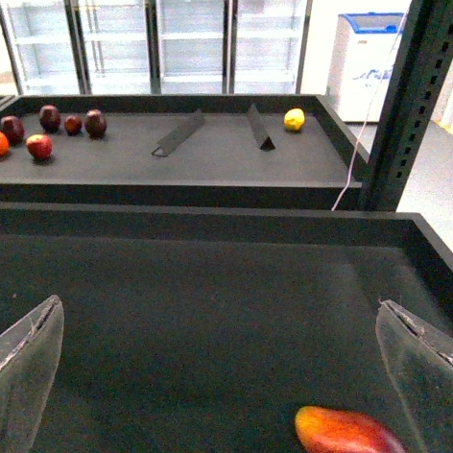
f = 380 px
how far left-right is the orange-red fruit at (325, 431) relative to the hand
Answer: 0.15 m to the right
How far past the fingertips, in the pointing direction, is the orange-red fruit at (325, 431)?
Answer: 0.19 m
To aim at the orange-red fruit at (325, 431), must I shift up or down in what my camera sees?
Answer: down
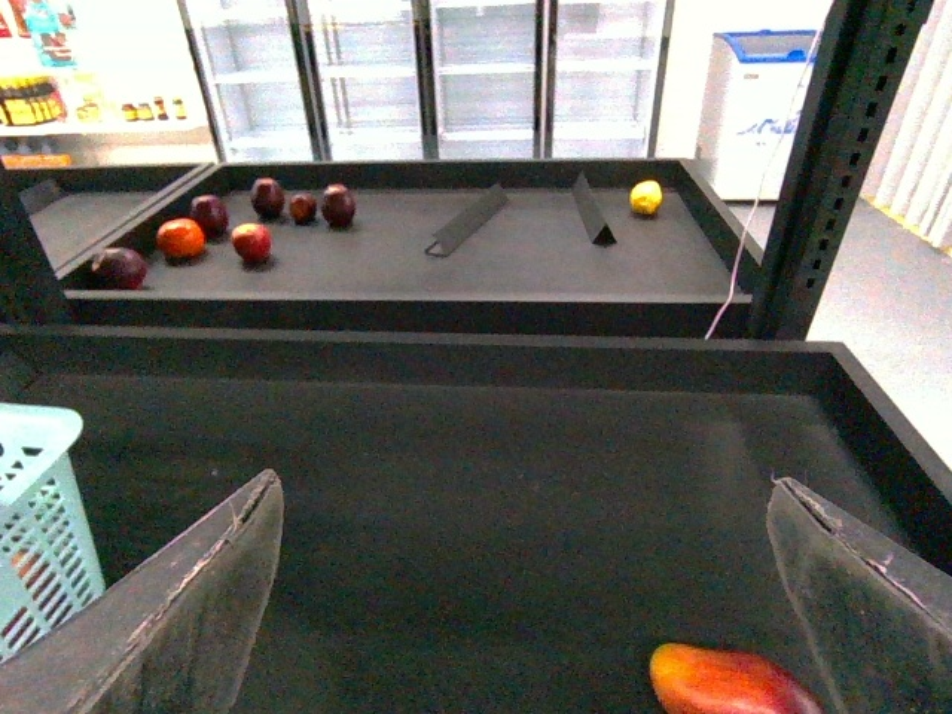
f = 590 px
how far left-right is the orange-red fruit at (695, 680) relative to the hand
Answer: 0.15 m to the right
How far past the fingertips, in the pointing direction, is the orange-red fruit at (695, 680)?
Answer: 0.18 m
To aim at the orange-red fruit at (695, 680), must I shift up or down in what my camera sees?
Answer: down
